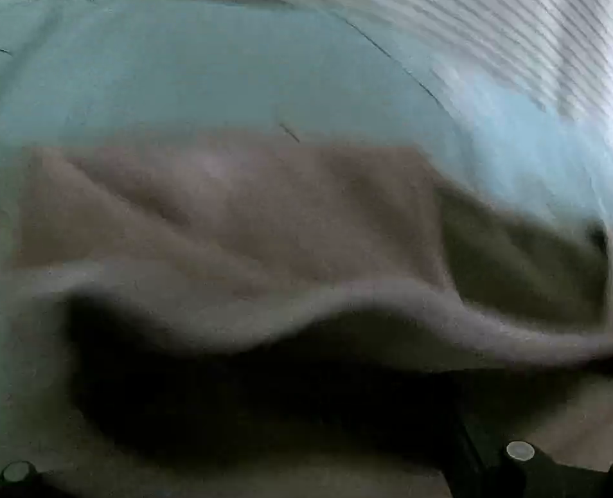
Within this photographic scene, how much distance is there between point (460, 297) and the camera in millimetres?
162

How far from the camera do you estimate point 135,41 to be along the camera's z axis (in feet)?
0.605

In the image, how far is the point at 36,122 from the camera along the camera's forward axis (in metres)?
0.147

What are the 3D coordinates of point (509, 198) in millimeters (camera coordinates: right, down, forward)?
(123, -32, 217)

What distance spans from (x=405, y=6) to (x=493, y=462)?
26.9 centimetres

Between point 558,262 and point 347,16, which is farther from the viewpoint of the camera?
point 347,16

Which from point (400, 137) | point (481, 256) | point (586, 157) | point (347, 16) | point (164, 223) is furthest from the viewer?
point (586, 157)

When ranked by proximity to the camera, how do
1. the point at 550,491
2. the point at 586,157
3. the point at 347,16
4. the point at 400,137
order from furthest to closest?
1. the point at 586,157
2. the point at 347,16
3. the point at 400,137
4. the point at 550,491

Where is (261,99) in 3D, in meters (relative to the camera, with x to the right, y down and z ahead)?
(-0.023, -0.075, 0.189)

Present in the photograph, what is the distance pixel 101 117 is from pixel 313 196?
106 millimetres

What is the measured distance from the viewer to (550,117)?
0.290 m

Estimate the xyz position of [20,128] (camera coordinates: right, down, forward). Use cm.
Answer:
(-13.3, -5.8, 14.3)

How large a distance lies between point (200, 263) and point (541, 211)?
0.216 metres

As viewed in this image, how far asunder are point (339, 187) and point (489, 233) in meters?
0.079

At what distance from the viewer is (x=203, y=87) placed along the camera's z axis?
18.2 centimetres

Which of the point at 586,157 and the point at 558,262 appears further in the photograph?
the point at 586,157

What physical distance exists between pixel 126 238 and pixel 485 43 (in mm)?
280

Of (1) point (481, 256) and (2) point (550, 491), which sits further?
(1) point (481, 256)

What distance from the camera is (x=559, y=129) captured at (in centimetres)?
28.8

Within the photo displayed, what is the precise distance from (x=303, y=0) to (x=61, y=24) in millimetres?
156

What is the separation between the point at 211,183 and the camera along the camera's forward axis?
13.7cm

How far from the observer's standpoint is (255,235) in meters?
0.133

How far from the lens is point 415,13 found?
23.5cm
